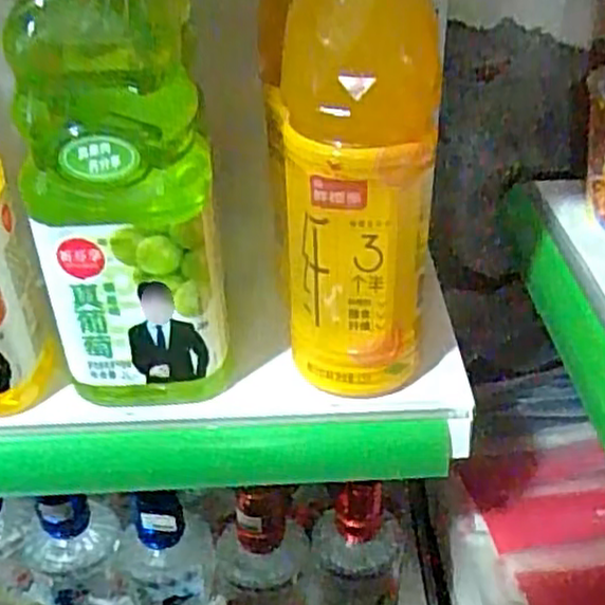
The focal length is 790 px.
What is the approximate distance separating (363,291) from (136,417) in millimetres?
177

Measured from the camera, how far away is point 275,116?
1.719 ft

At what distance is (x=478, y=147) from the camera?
2.955ft

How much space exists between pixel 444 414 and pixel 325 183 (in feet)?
0.604

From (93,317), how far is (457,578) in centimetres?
40.8

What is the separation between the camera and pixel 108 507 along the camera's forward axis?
640 millimetres

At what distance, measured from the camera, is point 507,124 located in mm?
885

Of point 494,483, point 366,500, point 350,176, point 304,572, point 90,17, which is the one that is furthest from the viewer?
point 494,483

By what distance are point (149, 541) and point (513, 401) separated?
1.187ft

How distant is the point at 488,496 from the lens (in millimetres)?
682

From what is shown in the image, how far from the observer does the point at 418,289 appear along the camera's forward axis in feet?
1.775

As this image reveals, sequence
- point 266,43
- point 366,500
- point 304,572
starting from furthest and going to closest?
point 304,572 → point 366,500 → point 266,43

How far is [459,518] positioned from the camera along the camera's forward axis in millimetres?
678

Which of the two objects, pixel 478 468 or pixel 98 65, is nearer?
pixel 98 65

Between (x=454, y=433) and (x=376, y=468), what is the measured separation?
0.060 meters

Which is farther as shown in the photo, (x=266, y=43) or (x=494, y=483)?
(x=494, y=483)

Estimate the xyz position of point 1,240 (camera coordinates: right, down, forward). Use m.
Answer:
(-0.181, -0.036, 0.502)

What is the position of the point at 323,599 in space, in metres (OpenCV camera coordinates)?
(0.017, 0.247, 0.639)

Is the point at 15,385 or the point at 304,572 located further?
the point at 304,572

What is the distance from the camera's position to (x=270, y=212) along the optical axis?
0.613 m

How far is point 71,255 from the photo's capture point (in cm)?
47.6

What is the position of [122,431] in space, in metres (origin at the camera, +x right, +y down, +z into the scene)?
(-0.121, 0.087, 0.537)

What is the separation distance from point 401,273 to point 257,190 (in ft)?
0.482
